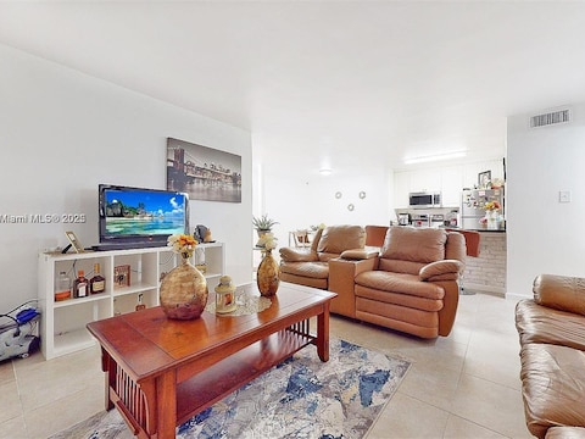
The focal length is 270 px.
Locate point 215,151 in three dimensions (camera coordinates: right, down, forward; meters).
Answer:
(-0.95, -0.86, 3.61)

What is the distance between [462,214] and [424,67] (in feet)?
13.7

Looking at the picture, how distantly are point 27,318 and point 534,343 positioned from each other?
3.16 m

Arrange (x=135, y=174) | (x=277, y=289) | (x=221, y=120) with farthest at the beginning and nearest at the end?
(x=221, y=120) → (x=135, y=174) → (x=277, y=289)

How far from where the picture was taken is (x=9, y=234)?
2.30 meters

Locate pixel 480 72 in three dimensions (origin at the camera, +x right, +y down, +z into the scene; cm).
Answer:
(163, -127, 221)

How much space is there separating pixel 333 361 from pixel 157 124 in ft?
9.47

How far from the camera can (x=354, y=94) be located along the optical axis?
2.74 metres

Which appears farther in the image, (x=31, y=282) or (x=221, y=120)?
(x=221, y=120)

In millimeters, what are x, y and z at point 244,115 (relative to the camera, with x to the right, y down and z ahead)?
(-549, -1261, 3406)

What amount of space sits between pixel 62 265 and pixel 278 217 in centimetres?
547

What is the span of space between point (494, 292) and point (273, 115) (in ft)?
12.1

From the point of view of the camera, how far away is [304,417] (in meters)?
1.38

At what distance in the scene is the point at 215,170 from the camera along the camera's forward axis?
3.61 m

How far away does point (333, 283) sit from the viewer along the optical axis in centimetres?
267

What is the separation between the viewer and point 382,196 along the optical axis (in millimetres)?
6613

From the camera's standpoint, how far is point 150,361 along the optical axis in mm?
1102

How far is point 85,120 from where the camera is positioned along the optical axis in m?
2.64

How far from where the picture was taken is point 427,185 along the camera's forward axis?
6.16m

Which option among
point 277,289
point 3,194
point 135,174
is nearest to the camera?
point 277,289

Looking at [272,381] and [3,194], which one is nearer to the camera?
[272,381]

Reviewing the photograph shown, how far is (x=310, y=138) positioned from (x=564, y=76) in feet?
9.74

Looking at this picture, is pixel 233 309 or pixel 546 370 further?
pixel 233 309
